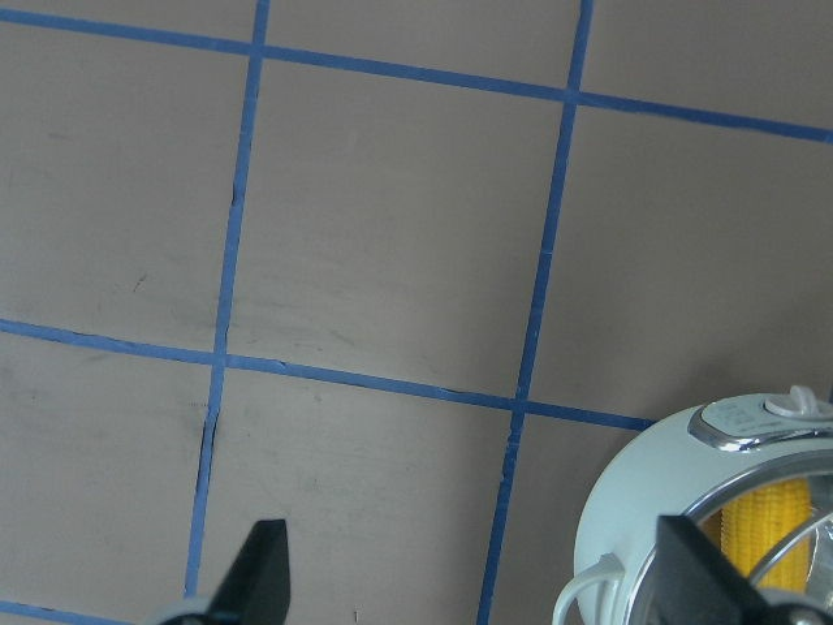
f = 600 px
How far are the tips of the gripper jaws from the corn at (759,517)? Answer in inches. Leave out the unit.
12

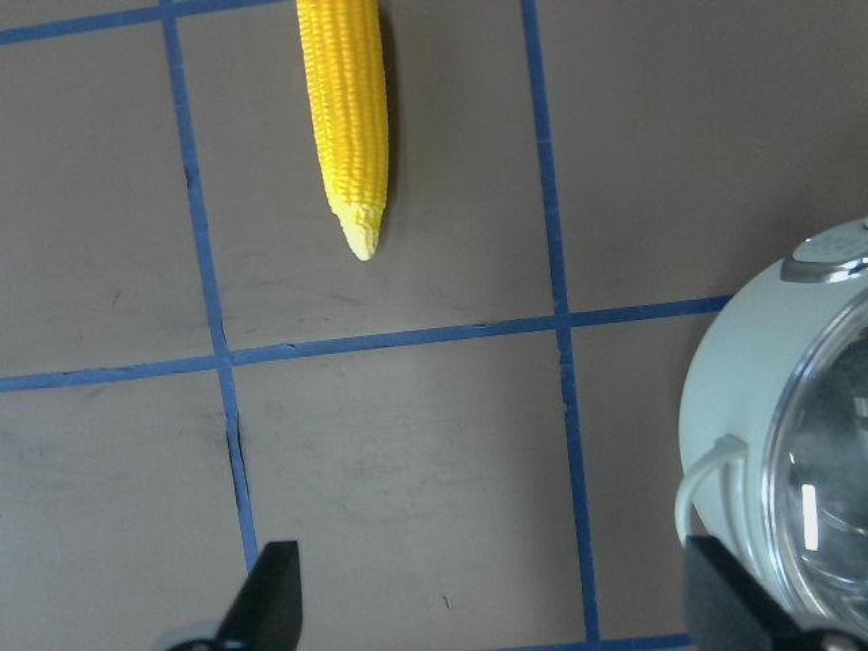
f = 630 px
How far are the tips of the gripper jaws from the corn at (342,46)? Answer in inches. Leave out the unit.
13

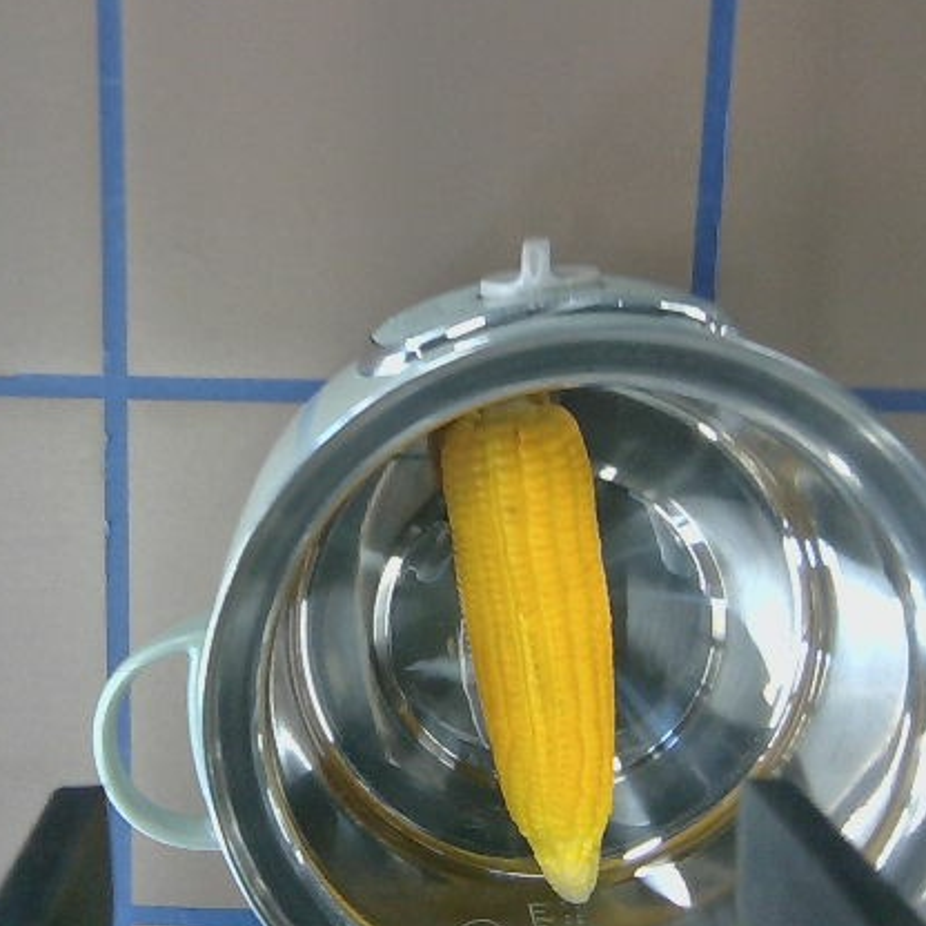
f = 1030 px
How far are the tips of the gripper jaws from the corn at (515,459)? Answer in inches. Leave out the unit.
7

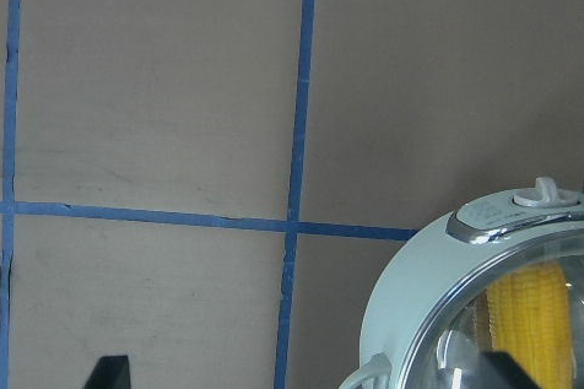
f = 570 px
How far are the tips of the gripper jaws from the corn? Answer in inches. Leave out the unit.
11

